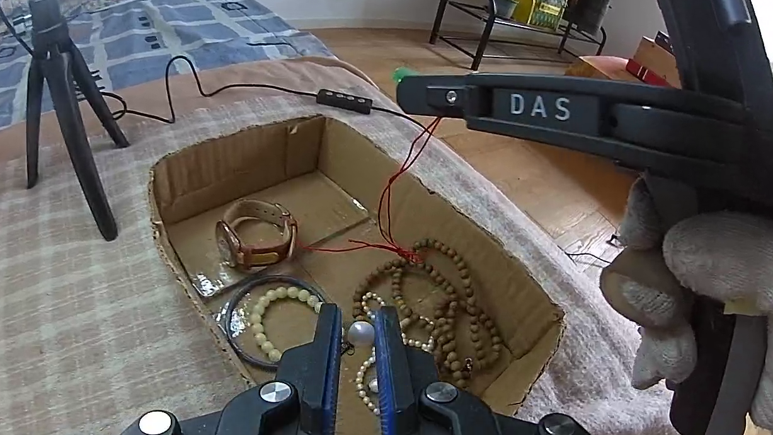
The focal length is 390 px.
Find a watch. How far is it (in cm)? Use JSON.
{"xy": [235, 254], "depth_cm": 25.0}
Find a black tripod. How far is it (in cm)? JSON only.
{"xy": [57, 60], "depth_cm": 21.0}
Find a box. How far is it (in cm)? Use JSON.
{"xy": [540, 0], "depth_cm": 166.8}
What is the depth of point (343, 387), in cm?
21.8
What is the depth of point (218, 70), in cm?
50.1
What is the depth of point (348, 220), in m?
0.321
